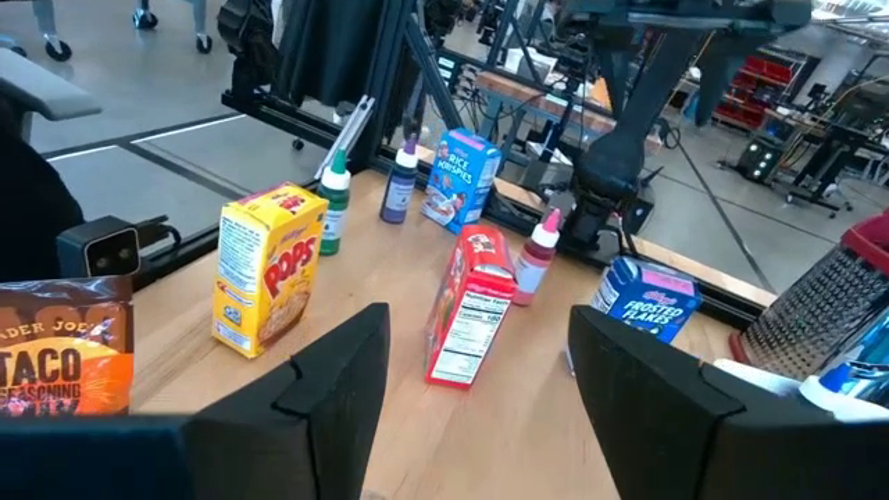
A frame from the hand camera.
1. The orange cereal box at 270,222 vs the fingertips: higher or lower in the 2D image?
higher
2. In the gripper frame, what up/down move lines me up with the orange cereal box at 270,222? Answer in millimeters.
down 36 mm
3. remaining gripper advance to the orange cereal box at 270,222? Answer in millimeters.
193 mm
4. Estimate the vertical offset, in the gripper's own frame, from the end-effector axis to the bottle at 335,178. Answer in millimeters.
down 40 mm
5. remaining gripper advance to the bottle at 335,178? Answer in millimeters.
356 mm
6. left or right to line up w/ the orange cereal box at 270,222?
left
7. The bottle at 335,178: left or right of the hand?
left
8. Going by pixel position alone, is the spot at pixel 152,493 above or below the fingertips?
below
